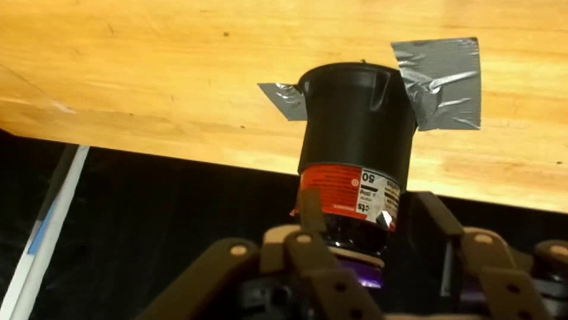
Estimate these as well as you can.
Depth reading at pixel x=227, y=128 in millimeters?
475 millimeters
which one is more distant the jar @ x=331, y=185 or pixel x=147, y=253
pixel x=147, y=253
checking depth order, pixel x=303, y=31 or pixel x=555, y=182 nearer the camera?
pixel x=303, y=31
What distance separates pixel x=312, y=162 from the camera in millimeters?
303 millimeters
